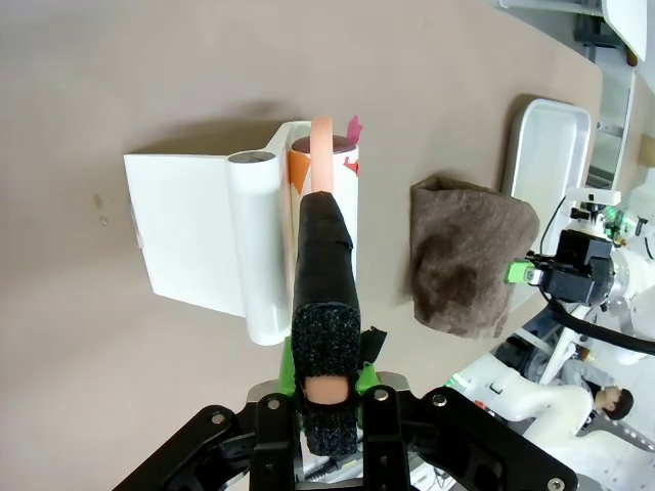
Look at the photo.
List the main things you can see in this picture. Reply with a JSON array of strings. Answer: ["white roll", "white holder", "cylinder with orange and red markings", "brown cloth", "white tray", "black gripper", "robot arm", "person"]
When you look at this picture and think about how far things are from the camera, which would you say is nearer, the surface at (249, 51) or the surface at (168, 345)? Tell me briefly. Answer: The surface at (249, 51) is in front.
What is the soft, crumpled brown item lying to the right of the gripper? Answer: A folded cloth
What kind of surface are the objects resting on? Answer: A plain beige tabletop
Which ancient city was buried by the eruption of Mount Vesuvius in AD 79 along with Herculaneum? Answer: The Roman city of Pompeii was buried by that eruption.
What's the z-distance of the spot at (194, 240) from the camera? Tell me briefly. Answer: Close to 21 cm.
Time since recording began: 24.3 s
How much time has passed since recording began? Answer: 24.3 s
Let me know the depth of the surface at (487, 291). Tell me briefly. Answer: The depth is 35 cm.
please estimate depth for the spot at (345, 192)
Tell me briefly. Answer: 21 cm from the camera.
